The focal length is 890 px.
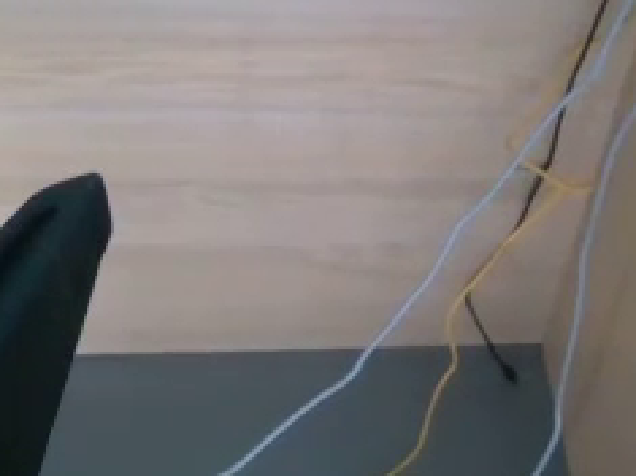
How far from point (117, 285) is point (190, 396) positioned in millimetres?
177

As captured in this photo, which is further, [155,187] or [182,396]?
[182,396]

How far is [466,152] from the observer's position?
1.021 meters

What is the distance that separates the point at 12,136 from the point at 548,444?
0.744 m

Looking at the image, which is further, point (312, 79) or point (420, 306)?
point (420, 306)

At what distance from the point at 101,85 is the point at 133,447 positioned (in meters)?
0.471

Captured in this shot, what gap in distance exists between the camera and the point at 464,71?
0.943m

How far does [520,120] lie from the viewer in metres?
0.988

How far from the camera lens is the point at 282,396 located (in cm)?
121.5

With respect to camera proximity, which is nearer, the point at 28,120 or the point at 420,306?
the point at 28,120

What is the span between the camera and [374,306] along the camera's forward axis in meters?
1.211

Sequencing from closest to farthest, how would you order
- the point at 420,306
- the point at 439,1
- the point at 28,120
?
the point at 439,1, the point at 28,120, the point at 420,306

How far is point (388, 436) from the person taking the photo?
1.173 metres

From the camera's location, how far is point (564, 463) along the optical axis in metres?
1.152

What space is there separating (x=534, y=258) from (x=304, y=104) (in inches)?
14.70

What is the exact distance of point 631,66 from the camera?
0.919 m

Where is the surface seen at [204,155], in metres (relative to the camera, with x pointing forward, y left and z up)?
(1.021, 0.122, 0.089)

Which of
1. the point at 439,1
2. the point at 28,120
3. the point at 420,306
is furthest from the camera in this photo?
the point at 420,306

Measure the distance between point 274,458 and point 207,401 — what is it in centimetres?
12.2

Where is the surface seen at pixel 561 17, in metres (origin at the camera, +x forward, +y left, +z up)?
(0.895, -0.244, 0.218)

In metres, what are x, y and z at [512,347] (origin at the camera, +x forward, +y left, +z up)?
(1.261, -0.274, -0.155)

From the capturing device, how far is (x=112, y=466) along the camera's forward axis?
45.36 inches

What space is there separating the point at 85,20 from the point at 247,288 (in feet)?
1.356
